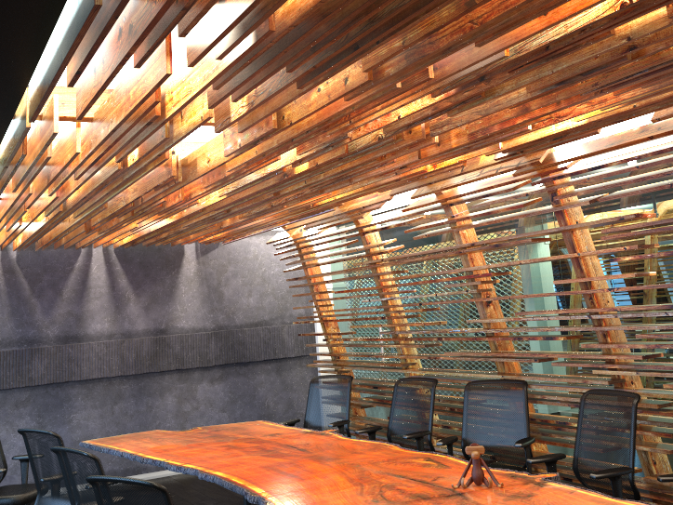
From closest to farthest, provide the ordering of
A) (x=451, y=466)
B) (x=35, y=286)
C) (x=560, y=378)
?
1. (x=451, y=466)
2. (x=560, y=378)
3. (x=35, y=286)

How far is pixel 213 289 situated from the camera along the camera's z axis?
11474 mm

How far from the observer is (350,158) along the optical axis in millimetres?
5575

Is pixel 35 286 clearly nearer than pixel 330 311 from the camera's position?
No

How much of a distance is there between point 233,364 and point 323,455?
506 centimetres

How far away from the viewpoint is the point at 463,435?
23.2 ft

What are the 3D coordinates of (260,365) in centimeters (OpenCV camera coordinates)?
(-105, 153, 1170)

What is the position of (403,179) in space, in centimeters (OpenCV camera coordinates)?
(56, -61, 675)

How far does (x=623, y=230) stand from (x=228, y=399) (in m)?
7.14

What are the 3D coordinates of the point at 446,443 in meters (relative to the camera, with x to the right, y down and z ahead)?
(0.88, 1.50, 6.82)

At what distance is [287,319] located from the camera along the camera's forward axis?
11.9m

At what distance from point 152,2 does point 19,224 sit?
18.8 feet

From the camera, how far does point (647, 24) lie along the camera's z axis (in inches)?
127

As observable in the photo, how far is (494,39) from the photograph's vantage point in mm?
3168

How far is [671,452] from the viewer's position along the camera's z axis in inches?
230

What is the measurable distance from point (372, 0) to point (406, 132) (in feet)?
8.76

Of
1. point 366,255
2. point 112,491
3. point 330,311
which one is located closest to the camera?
point 112,491

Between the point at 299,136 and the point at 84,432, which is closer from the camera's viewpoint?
the point at 299,136

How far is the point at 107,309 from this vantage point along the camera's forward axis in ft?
35.5

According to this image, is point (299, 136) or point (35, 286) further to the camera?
point (35, 286)

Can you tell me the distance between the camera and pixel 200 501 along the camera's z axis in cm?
933

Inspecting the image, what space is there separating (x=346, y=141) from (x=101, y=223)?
4.00 m

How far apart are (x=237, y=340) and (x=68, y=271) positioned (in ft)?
8.08
